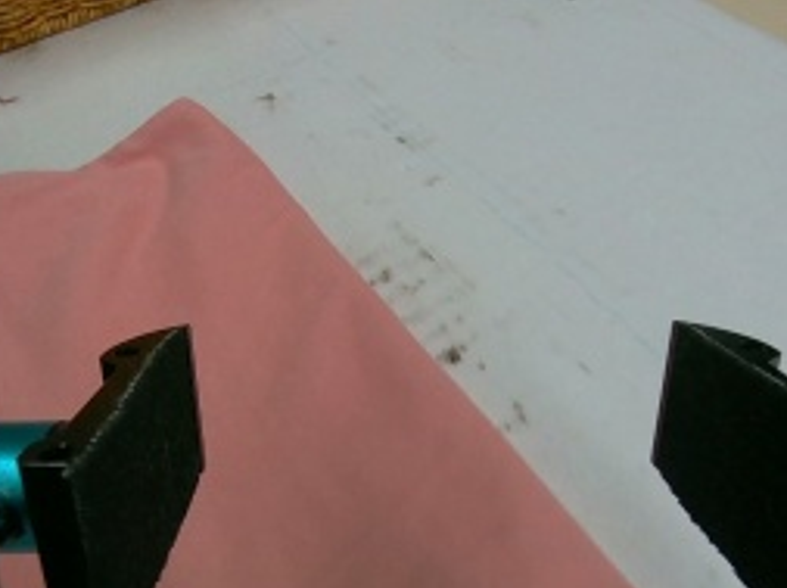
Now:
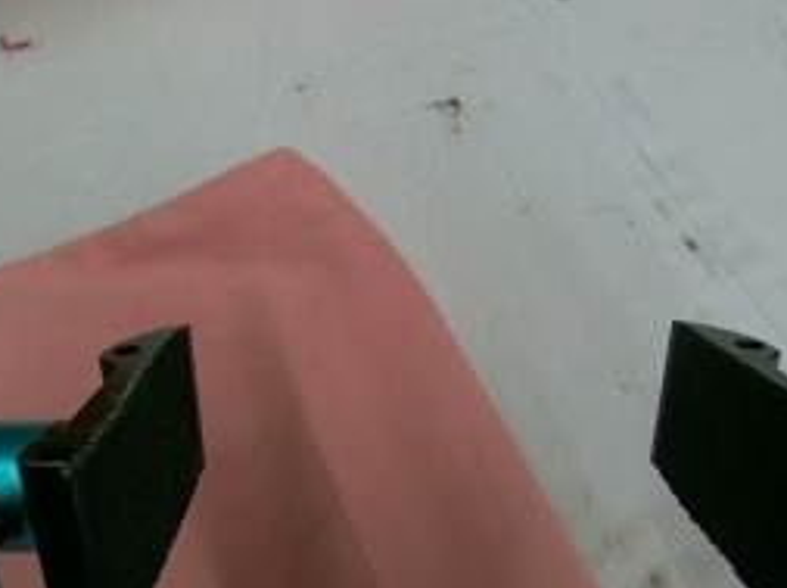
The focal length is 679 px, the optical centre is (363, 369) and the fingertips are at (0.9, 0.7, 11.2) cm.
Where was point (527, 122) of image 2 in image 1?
[311, 101]
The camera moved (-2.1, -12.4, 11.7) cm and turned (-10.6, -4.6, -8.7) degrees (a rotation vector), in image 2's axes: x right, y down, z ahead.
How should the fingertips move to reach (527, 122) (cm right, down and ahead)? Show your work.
Same point in image 1: (311, 101)
Lens distortion: small
With the camera's turn undone = (311, 101) rotated by (10.6, 4.6, 8.7) degrees = (418, -58)
Parallax in y = -58 - 122 = -180 px
Pixels from centre = -58 - 369 = -427 px
Depth = (focal length * move down - pixels from centre * move ahead) / parallax = (679 * (-12.4) - (-427) * 11.7) / (-180) = (-8419.6 - (-4995.9)) / (-180) = -3423.7 / (-180) = 19.0 cm
Right of the camera = (x - centre x) * depth / focal length = (527 - 363) * 19.0 / 679 = 4.6 cm
Down from the camera = (y - centre y) * depth / focal length = (122 - 369) * 19.0 / 679 = -6.9 cm
From the fingertips = (right, down, depth) - fingertips = (4.6, -6.9, 19.0) - (0.9, 0.7, 11.2) = (3.7, -7.6, 7.8) cm
Between the fingers? no
